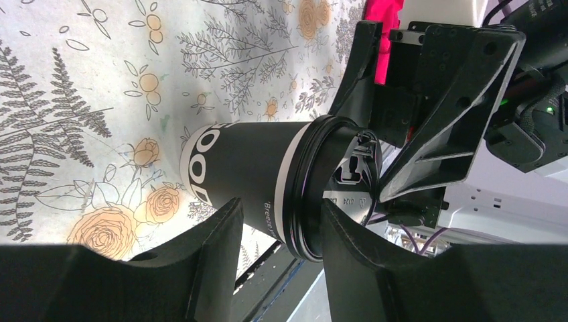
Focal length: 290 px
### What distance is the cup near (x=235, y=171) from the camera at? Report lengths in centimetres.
17.0 cm

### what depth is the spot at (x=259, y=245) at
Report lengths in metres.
0.309 m

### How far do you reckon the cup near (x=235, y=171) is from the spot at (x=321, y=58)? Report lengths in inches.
9.7 in

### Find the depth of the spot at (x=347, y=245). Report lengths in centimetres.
8.4 cm

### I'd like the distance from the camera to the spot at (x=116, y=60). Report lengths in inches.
6.4 in

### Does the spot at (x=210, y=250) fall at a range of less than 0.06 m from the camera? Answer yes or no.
no

